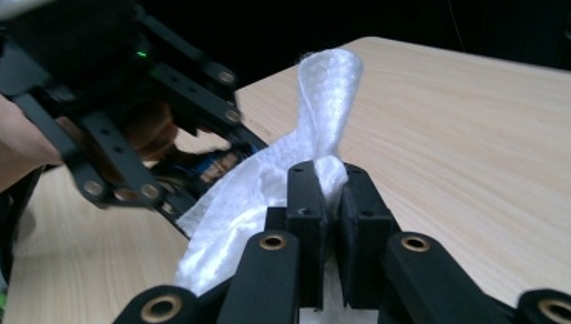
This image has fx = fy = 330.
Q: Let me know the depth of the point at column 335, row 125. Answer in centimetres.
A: 11.5
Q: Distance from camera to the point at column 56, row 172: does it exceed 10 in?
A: Yes
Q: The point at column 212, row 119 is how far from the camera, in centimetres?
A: 16.9
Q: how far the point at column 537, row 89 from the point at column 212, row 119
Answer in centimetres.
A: 38.3
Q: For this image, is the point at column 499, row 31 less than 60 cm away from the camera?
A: No
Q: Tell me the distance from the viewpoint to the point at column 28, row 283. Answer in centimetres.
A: 29.0
